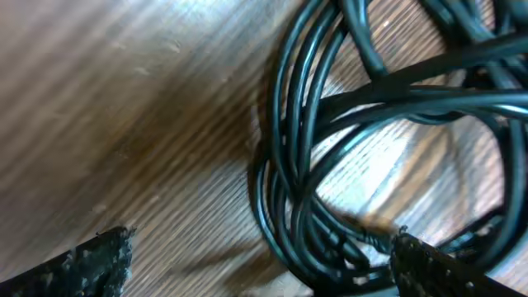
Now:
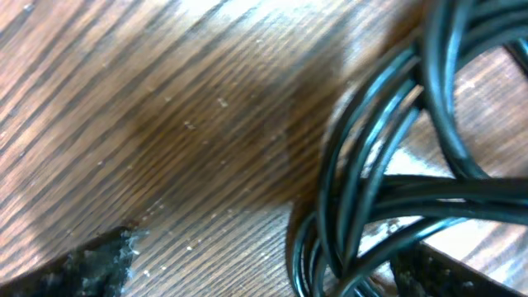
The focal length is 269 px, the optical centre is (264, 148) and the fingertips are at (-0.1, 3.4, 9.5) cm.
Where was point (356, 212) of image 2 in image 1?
[302, 136]
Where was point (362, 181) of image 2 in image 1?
[303, 108]
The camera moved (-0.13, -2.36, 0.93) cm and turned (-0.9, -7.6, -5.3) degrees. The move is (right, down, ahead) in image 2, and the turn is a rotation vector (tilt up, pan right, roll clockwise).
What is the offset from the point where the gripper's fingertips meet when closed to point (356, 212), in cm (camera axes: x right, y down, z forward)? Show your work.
In image 1: (302, 136)
Lens distortion: small
With the camera's turn undone = (302, 136) rotated by (0.9, 7.6, 5.3) degrees = (340, 137)
Disparity in y = 137 - 212 = -75 px
Pixels from centre = 137 - 148 = -11 px
Depth = (focal length × move down - pixels from centre × move ahead) / disparity = (269 × (-2.36) - (-11) × 0.93) / (-75) = (-634.84 - (-10.23)) / (-75) = -624.61 / (-75) = 8.3 cm
Right of the camera = (x - centre x) × depth / focal length = (356 - 264) × 8.3 / 269 = 2.8 cm
Down from the camera = (y - centre y) × depth / focal length = (212 - 148) × 8.3 / 269 = 2.0 cm
Offset = (right, down, depth) - fingertips = (2.8, 2.0, 8.3) - (-0.1, 3.4, 9.5) = (2.9, -1.4, -1.2) cm
Between the fingers? no
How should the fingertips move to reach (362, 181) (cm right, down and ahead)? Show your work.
In image 1: (303, 108)
Lens distortion: small
With the camera's turn undone = (303, 108) rotated by (0.9, 7.6, 5.3) degrees = (344, 108)
Disparity in y = 108 - 181 = -73 px
Pixels from centre = 108 - 148 = -40 px
Depth = (focal length × move down - pixels from centre × move ahead) / disparity = (269 × (-2.36) - (-40) × 0.93) / (-73) = (-634.84 - (-37.2)) / (-73) = -597.64 / (-73) = 8.2 cm
Right of the camera = (x - centre x) × depth / focal length = (362 - 264) × 8.2 / 269 = 3.0 cm
Down from the camera = (y - centre y) × depth / focal length = (181 - 148) × 8.2 / 269 = 1.0 cm
Offset = (right, down, depth) - fingertips = (3.0, 1.0, 8.2) - (-0.1, 3.4, 9.5) = (3.1, -2.4, -1.3) cm
Between the fingers? no
